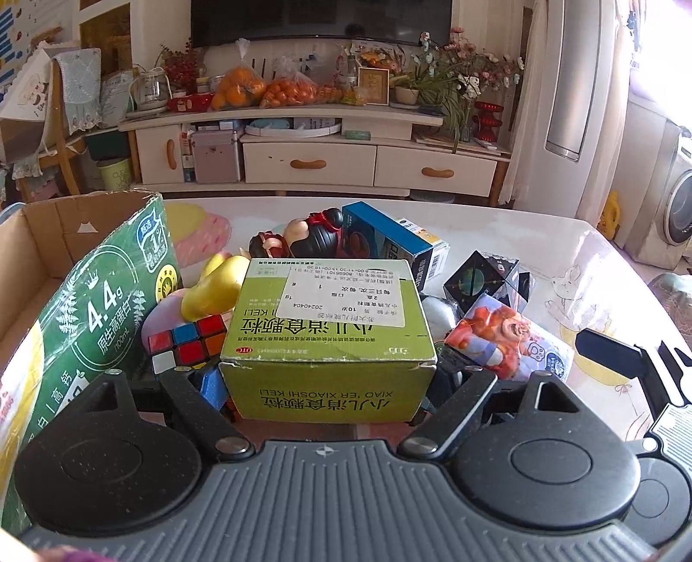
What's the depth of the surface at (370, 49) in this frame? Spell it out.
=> One hundred seven centimetres
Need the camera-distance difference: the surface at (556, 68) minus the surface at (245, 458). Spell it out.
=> Eighty-one centimetres
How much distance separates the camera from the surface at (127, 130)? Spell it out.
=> One hundred fifteen centimetres
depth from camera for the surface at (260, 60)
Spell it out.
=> One hundred twelve centimetres
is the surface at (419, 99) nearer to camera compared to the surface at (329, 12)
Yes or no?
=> No
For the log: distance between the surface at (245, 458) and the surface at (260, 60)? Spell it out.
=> One hundred fifty centimetres
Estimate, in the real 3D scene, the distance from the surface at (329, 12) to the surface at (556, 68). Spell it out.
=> Ninety-seven centimetres
